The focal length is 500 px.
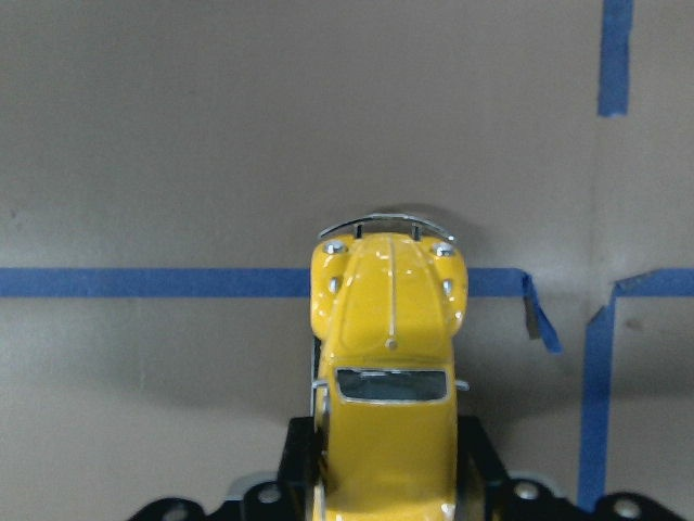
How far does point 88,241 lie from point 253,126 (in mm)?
69

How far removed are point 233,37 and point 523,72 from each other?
97 mm

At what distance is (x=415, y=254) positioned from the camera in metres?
0.148

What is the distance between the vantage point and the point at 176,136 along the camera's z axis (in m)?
0.168

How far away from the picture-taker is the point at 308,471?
0.129 m

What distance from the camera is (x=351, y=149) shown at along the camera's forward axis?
0.170m

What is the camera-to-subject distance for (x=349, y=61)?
16.7 cm

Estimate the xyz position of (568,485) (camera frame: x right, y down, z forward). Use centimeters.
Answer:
(8.0, 8.3, 18.4)

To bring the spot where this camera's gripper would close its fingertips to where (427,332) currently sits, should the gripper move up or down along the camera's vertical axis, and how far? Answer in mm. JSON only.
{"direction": "up", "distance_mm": 38}

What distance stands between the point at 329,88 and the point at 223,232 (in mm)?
60

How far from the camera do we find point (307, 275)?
0.174 m

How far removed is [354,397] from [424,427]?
0.020 meters

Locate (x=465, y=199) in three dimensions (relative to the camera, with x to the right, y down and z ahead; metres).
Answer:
(0.039, -0.021, 0.172)

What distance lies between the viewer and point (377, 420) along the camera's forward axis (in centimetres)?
13.1

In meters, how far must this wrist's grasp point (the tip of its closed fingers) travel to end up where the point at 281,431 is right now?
0.041

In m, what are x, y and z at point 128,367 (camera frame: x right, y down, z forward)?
(-0.078, 0.038, 0.176)

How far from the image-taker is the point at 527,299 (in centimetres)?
17.6

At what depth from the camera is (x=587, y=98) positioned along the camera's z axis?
17.0cm

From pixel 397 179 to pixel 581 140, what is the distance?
64mm

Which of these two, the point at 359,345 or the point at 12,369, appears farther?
the point at 12,369

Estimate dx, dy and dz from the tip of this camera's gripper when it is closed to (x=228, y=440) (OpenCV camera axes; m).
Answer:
(-0.056, 0.006, 0.019)

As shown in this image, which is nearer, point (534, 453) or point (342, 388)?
point (342, 388)

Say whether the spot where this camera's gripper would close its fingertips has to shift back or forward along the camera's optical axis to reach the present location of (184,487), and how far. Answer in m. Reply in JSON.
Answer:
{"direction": "forward", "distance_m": 0.020}

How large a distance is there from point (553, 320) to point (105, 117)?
0.168 metres

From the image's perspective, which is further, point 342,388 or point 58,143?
point 58,143
